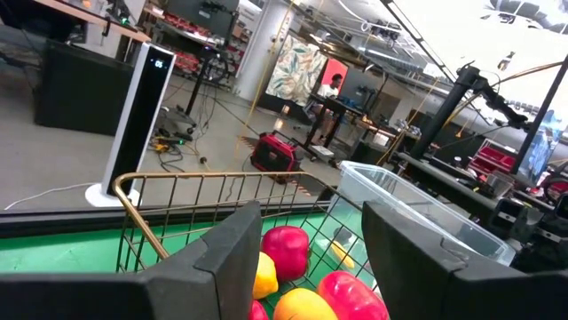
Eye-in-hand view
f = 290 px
Q1. how far past pixel (393, 280) is pixel (293, 210), depth-wise
I need it in cm.
A1. about 49.0 cm

Q2. how far past pixel (489, 244) is pixel (256, 38), depth-wise
I need it in cm.
A2. about 496.0 cm

Q3. how far past pixel (373, 205) is pixel (35, 74), depth-wise
I need it in cm.
A3. about 279.4 cm

